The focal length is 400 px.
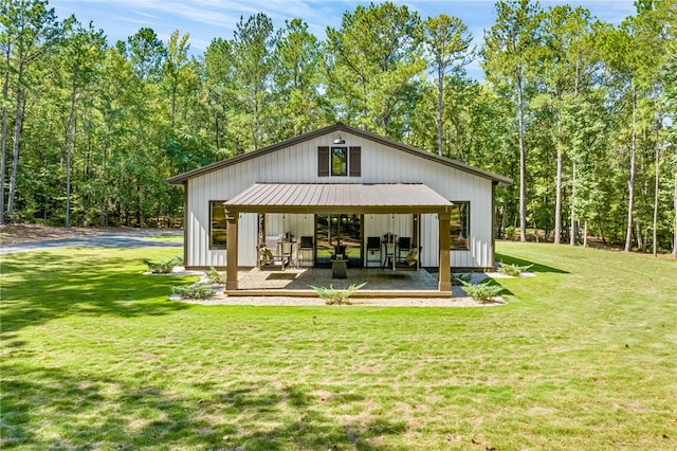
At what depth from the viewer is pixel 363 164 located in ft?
43.2

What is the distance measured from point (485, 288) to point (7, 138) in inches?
1370

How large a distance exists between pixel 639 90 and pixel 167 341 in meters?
27.5

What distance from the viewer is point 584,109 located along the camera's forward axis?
23500mm

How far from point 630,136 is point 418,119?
14.3 metres

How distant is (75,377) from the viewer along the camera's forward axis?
4.80 meters

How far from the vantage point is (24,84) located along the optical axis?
24.3m

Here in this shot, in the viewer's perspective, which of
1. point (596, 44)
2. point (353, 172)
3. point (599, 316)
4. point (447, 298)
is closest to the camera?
point (599, 316)

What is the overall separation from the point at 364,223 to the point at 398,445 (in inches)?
411

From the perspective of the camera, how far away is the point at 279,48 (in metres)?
28.9

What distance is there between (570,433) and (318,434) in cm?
232

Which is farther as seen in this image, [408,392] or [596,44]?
[596,44]

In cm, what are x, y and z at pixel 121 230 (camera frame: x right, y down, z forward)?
(-1636, 36, 2980)

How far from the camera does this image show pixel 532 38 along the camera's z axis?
2523cm

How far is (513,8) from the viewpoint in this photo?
81.0 ft

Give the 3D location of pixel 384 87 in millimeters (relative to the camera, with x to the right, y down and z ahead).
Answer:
(3036, -9107, 26125)

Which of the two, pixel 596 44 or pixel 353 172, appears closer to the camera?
pixel 353 172

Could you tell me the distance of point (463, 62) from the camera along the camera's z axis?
2648 cm

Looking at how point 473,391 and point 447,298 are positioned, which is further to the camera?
point 447,298

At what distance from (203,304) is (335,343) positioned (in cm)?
383

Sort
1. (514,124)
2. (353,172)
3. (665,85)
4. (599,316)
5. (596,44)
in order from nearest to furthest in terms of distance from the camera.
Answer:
1. (599,316)
2. (353,172)
3. (665,85)
4. (596,44)
5. (514,124)

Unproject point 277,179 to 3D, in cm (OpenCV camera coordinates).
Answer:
(-202, -153, 1312)

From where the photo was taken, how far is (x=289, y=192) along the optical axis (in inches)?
456
